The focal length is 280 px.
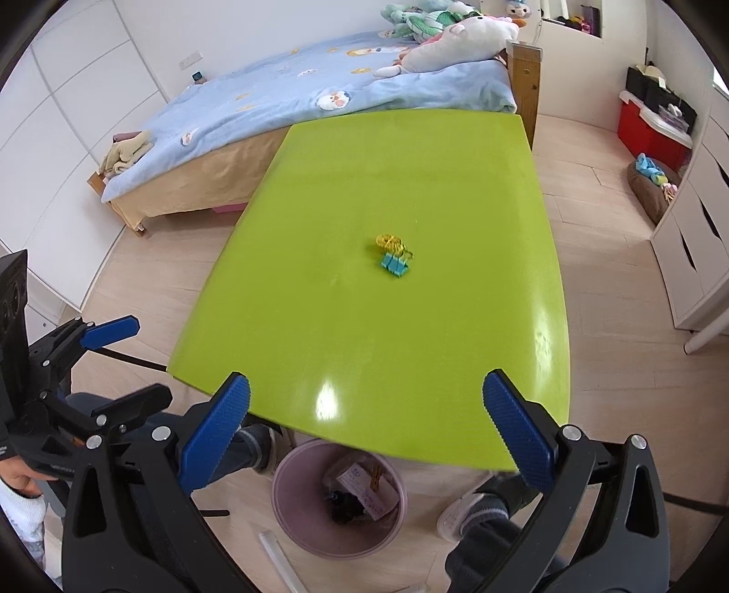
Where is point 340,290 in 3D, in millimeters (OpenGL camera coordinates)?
(-25, 6, -296)

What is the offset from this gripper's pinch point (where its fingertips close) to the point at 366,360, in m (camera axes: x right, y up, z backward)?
(0.000, -0.023, -0.123)

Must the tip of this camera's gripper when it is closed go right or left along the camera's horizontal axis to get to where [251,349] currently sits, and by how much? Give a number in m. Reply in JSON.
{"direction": "left", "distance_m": 0.123}

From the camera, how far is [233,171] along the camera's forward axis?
0.750 metres

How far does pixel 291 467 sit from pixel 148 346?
2.874ft

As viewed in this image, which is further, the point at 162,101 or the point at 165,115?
the point at 162,101

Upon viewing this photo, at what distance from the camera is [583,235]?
677 mm

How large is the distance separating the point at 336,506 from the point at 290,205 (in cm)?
56.0

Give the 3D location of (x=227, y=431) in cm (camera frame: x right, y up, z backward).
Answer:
(-4.9, -4.9, -8.4)

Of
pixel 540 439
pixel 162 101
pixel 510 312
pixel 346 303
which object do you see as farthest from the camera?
pixel 162 101

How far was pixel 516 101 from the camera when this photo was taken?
403 mm

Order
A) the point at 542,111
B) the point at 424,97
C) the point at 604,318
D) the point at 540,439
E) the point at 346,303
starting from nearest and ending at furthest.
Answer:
the point at 540,439, the point at 346,303, the point at 424,97, the point at 604,318, the point at 542,111

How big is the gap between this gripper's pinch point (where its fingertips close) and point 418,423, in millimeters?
118

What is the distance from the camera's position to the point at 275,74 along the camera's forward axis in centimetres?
95.6

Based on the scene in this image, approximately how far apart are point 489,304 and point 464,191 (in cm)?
16.6

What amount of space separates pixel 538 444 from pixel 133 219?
1.773 m

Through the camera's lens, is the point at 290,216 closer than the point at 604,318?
Yes

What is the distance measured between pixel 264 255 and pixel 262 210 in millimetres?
100

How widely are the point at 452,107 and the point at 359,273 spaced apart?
43.6 centimetres

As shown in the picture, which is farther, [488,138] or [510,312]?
[488,138]

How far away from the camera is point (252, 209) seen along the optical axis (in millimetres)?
413

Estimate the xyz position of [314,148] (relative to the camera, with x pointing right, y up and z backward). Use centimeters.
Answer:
(-9.3, 27.4, -46.8)

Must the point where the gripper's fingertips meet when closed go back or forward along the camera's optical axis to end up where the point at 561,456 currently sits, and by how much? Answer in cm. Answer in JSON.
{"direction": "back", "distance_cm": 7.2}

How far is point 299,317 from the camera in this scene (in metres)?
0.291

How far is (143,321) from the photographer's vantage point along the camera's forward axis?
0.929 meters

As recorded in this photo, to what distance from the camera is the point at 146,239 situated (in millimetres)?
1261

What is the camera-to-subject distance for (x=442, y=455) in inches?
7.69
